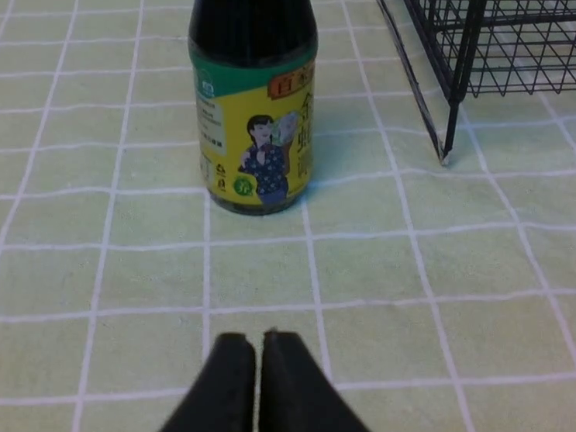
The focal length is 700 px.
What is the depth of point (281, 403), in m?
0.091
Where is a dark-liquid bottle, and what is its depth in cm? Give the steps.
Position in the image: (251, 32)
Endpoints: (194, 68), (314, 68)
Span in the image = 314 - 194 = 120 px
Real span ≈ 5.1 cm
Depth = focal length * real span / span in the image = 700 * 5.1 / 120 = 29.7 cm
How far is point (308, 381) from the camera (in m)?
0.095
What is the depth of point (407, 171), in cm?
36.2
